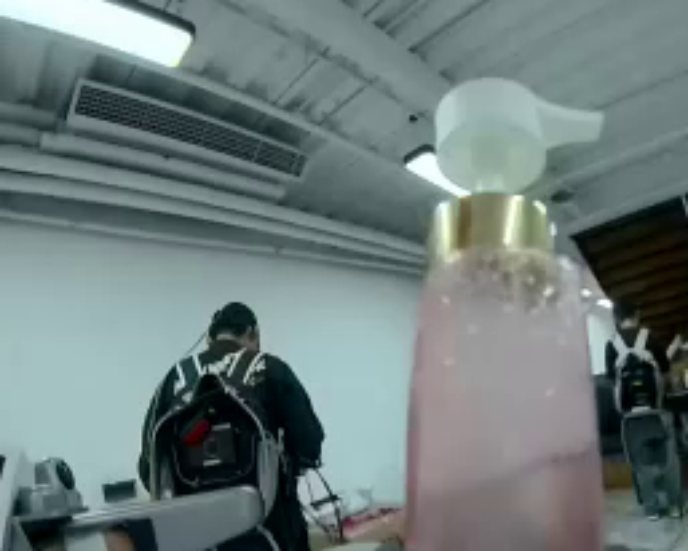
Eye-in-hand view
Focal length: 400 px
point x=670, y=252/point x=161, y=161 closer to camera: point x=161, y=161
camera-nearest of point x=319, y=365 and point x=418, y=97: point x=418, y=97
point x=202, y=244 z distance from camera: 2.95 meters
